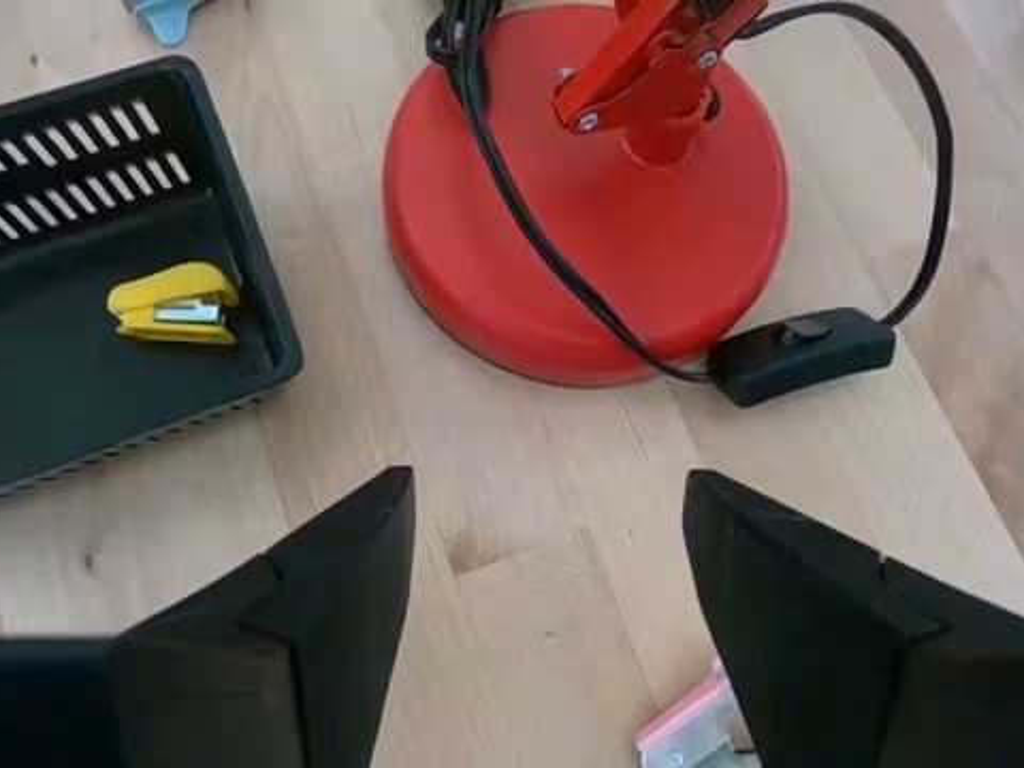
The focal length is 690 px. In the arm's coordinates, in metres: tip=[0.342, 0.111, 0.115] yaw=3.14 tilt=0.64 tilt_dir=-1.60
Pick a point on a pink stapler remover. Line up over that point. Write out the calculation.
Pink stapler remover: pixel (698, 724)
Where the gripper would land: (516, 543)
Error right in the image ≈ 0.058 m
Error up in the image ≈ -0.057 m
Image right, in the arm's axes = (cos(yaw), sin(yaw)) = (cos(3.14), sin(3.14)) = (-1.000, 0.002)
Image up, in the arm's axes = (-sin(yaw), cos(yaw)) = (-0.002, -1.000)
Move = error right × image right + error up × image up = 0.058 × (-1.000, 0.002) + (-0.057) × (-0.002, -1.000) = (-0.058, 0.057) m
Target = tip + move = (0.342, 0.111) + (-0.058, 0.057) = (0.284, 0.168) m
Length of the move = √((-0.058)² + 0.057²) = 0.081 m
Lined up before moving (within 0.02 m)? 0.081 ≥ 0.02, so no
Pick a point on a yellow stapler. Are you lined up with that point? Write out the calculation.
Yellow stapler: pixel (178, 304)
Where the gripper would land: (516, 543)
Error right in the image ≈ -0.114 m
Error up in the image ≈ 0.077 m
Image right, in the arm's axes = (cos(yaw), sin(yaw)) = (cos(3.14), sin(3.14)) = (-1.000, 0.002)
Image up, in the arm's axes = (-sin(yaw), cos(yaw)) = (-0.002, -1.000)
Move = error right × image right + error up × image up = -0.114 × (-1.000, 0.002) + 0.077 × (-0.002, -1.000) = (0.114, -0.077) m
Target = tip + move = (0.342, 0.111) + (0.114, -0.077) = (0.456, 0.034) m
Length of the move = √(0.114² + (-0.077)²) = 0.138 m
Lined up (within 0.02 m)? 0.138 ≥ 0.02, so no
